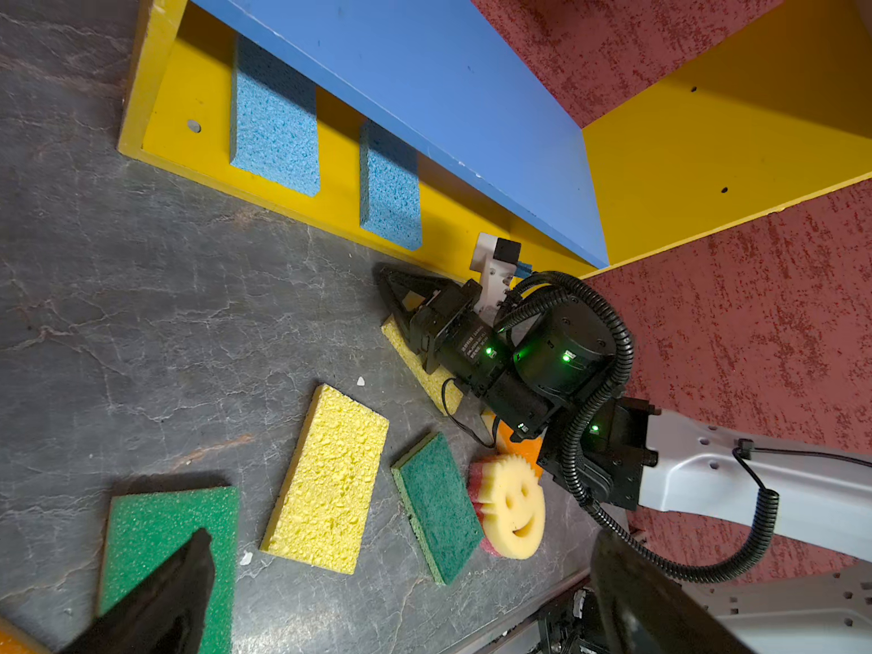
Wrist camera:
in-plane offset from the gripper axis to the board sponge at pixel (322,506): 6 centimeters to the left, 15 centimeters down
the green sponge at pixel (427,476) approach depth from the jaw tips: 21 centimeters
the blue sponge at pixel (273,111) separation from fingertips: 35 centimeters
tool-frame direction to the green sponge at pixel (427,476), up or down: down
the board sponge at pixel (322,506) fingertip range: 22 centimeters
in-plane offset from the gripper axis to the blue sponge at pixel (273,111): 11 centimeters to the left, 10 centimeters up
